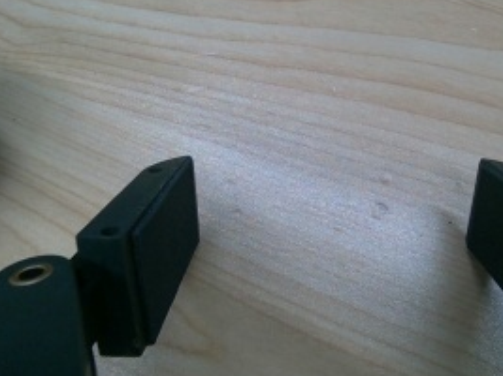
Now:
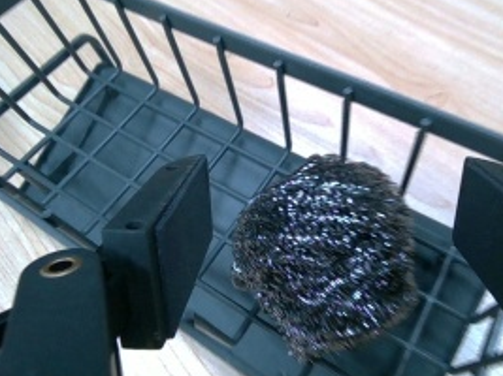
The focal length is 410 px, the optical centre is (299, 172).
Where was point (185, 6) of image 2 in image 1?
out of view
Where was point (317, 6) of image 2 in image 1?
out of view
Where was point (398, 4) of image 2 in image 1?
out of view
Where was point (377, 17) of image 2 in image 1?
out of view
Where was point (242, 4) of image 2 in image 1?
out of view
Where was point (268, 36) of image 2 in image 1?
out of view
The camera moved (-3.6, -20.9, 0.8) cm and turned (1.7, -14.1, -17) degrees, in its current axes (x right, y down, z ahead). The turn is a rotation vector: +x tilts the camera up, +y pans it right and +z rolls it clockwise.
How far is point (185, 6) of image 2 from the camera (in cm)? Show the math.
Match in image 1: out of view, so can't triangulate
Depth by eye ≈ 31.6 cm
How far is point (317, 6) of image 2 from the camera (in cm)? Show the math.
Match in image 1: out of view, so can't triangulate
Depth by eye ≈ 30.5 cm
